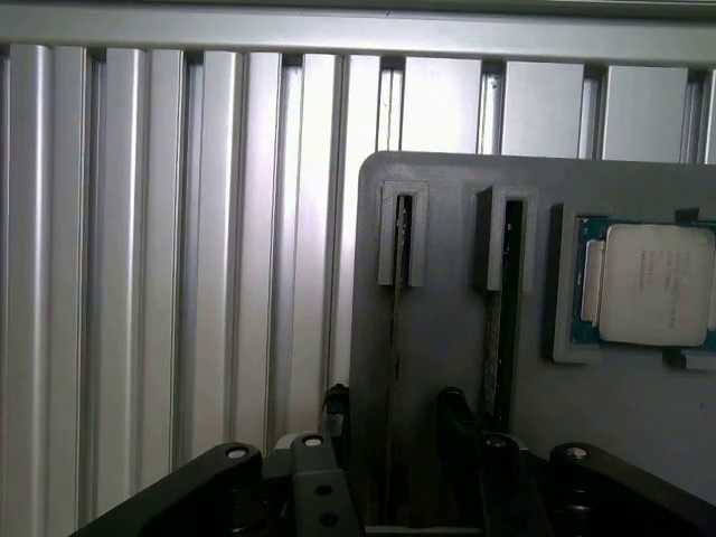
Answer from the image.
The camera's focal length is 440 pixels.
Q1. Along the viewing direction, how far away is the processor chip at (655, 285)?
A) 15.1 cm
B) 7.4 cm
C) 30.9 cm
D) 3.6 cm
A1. A) 15.1 cm

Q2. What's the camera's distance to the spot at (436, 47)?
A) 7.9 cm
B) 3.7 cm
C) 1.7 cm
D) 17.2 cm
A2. D) 17.2 cm

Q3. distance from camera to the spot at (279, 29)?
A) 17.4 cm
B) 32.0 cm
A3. A) 17.4 cm

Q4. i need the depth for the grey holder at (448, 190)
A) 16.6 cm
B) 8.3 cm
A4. A) 16.6 cm

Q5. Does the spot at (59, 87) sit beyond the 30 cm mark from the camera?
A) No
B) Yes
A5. A) No

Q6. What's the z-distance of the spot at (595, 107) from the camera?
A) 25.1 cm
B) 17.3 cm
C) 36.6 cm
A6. B) 17.3 cm

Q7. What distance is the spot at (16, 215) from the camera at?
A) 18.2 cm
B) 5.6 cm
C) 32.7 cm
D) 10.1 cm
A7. A) 18.2 cm

